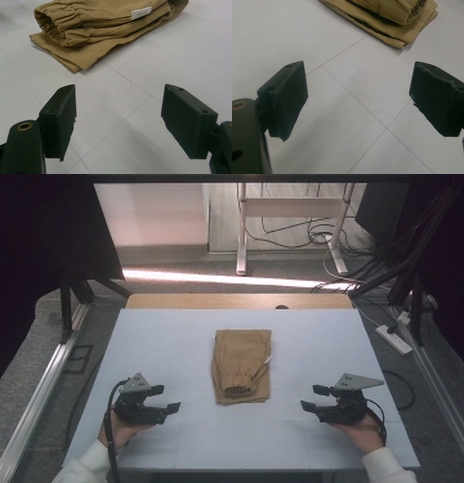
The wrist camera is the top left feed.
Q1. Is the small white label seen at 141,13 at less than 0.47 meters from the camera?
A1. Yes.

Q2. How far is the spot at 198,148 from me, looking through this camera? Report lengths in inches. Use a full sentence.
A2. The camera is separated from the spot at 198,148 by 2.9 inches.

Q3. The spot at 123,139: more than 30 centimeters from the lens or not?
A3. No.

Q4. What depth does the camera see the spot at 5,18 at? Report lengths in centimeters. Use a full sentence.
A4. The distance from the camera to the spot at 5,18 is 33.7 centimeters.

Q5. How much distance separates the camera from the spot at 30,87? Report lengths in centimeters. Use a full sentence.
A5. Along the camera's viewing axis, the spot at 30,87 is 19.5 centimeters out.

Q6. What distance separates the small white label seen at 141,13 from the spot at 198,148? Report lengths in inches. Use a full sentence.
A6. The Euclidean distance from the small white label seen at 141,13 to the spot at 198,148 measures 7.5 inches.

